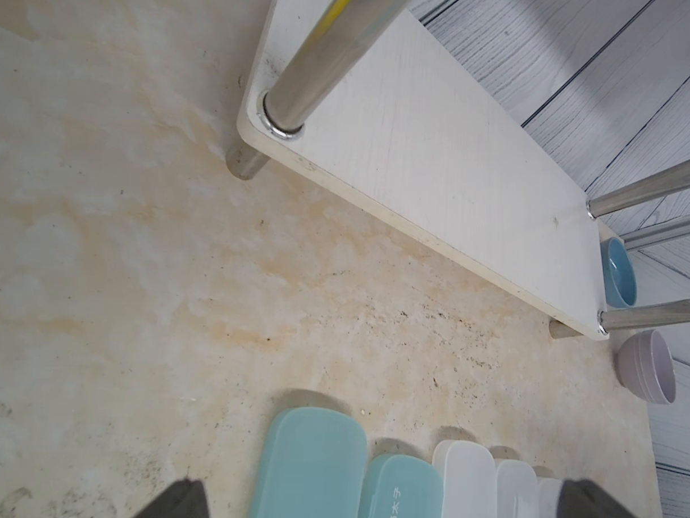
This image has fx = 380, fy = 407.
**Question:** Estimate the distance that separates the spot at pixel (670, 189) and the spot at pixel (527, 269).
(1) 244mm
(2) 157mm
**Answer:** (1) 244mm

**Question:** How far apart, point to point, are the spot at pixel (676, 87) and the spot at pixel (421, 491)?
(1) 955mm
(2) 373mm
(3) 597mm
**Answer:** (3) 597mm

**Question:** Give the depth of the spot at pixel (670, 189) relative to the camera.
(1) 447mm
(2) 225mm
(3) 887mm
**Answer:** (1) 447mm

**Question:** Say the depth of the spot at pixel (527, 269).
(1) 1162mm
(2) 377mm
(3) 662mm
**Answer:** (2) 377mm

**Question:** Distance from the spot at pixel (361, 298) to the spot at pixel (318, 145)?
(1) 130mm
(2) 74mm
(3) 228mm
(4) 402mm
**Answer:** (1) 130mm

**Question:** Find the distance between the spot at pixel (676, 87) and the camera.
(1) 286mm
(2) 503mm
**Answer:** (2) 503mm

